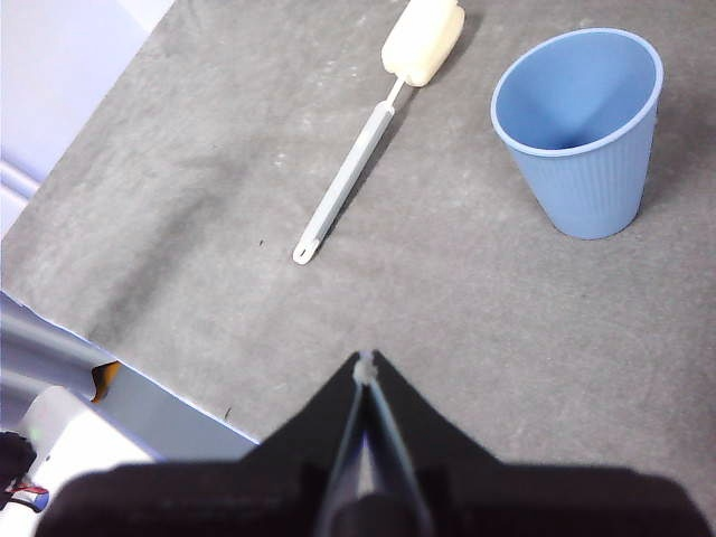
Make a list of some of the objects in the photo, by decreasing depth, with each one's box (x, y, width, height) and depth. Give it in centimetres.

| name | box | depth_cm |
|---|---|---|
| white sponge bottle brush | [293, 0, 171, 264] | 43.9 |
| blue plastic cup | [491, 28, 172, 211] | 31.4 |

